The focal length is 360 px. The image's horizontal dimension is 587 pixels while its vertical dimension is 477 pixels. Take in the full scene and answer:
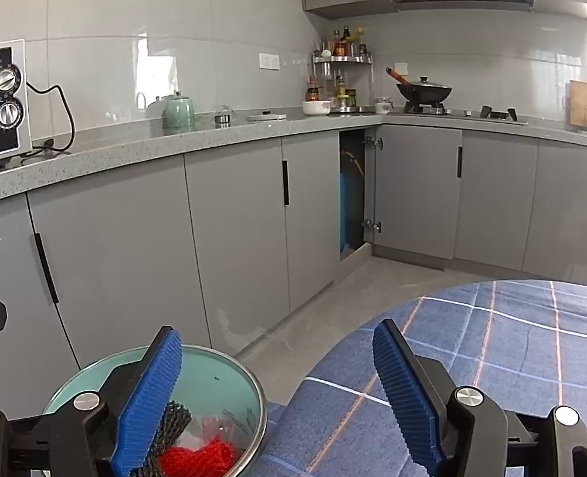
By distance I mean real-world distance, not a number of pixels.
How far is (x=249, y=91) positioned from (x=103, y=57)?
0.820m

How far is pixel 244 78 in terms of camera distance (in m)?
1.703

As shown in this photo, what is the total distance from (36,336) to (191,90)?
48.42 inches

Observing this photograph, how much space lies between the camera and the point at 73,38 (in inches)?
37.91

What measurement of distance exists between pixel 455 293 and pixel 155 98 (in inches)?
52.90

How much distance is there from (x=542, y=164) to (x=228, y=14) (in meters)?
1.651

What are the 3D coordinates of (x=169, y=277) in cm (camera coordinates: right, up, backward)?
(-30.7, -9.8, -86.5)

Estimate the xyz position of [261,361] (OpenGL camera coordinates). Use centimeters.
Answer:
(-11.0, -43.0, -122.1)

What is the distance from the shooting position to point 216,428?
343 mm

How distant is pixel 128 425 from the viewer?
0.070m

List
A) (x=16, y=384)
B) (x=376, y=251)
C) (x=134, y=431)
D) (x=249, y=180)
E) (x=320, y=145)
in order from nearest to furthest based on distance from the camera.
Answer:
(x=134, y=431) < (x=16, y=384) < (x=249, y=180) < (x=320, y=145) < (x=376, y=251)

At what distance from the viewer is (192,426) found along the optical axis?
353 millimetres

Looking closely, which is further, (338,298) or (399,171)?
(399,171)

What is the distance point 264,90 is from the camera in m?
1.846

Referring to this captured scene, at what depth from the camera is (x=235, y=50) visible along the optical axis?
161.8cm

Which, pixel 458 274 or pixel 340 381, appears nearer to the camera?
pixel 340 381

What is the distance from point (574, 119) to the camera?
59.49 inches

